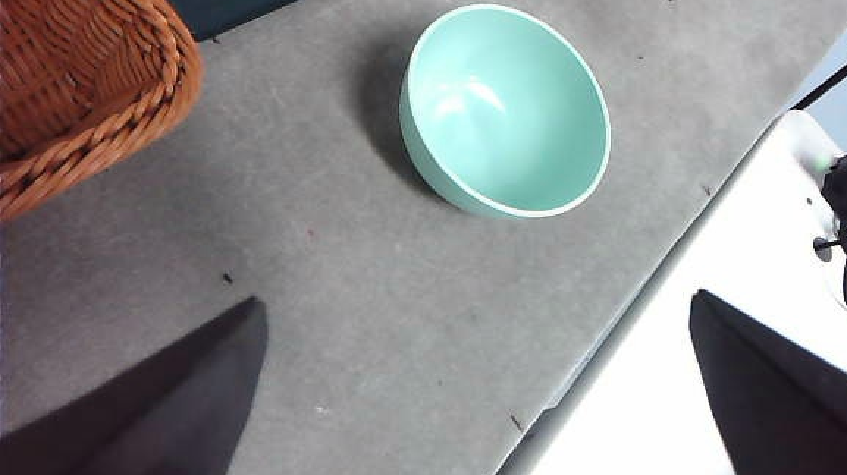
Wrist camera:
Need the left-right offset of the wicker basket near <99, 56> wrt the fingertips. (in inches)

Left 6.4 inches

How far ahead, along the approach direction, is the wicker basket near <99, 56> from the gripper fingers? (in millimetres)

174 millimetres

